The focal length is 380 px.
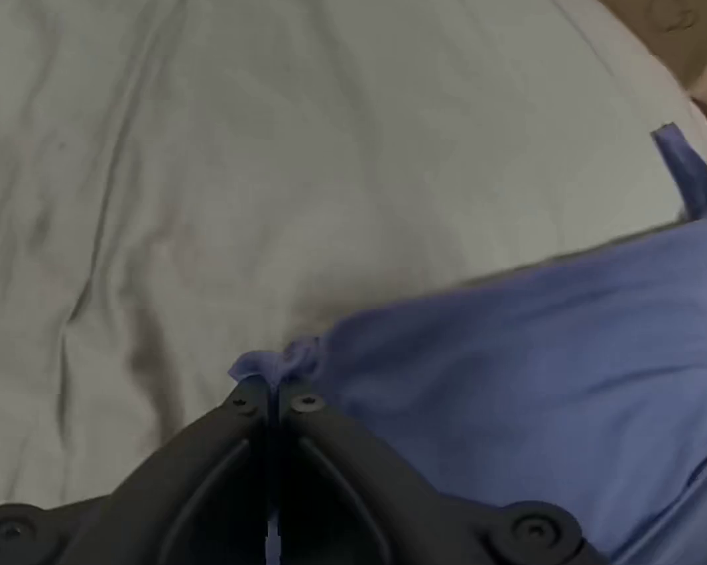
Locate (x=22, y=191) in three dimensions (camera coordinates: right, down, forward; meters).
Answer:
(-0.161, -0.040, 0.131)

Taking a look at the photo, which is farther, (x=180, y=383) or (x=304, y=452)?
(x=180, y=383)

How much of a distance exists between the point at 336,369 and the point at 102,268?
105 millimetres

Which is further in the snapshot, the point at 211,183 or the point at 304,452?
the point at 211,183

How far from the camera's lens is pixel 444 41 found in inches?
10.43

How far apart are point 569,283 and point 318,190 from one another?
0.151 m

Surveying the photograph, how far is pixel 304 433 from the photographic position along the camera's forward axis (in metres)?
0.080

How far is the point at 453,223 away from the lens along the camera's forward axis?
189 millimetres

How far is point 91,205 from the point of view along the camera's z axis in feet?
0.460

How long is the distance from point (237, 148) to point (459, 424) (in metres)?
0.166

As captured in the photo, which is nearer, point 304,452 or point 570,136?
point 304,452

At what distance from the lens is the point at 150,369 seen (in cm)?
12.6

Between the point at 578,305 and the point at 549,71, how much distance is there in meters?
0.242

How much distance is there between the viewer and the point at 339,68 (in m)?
0.216

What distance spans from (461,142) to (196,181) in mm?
155

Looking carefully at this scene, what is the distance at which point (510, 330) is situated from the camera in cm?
17.7

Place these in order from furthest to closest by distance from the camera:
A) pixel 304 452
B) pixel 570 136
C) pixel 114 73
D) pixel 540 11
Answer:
pixel 540 11, pixel 570 136, pixel 114 73, pixel 304 452

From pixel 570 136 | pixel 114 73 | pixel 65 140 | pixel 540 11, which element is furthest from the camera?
pixel 540 11

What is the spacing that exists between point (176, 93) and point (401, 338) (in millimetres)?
175

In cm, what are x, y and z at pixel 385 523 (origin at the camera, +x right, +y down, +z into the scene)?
(0.7, 4.1, 5.7)

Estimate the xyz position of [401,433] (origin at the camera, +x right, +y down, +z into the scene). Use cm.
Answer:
(2.2, 6.2, 15.0)

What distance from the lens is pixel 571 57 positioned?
1.105ft

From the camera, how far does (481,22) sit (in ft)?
0.998
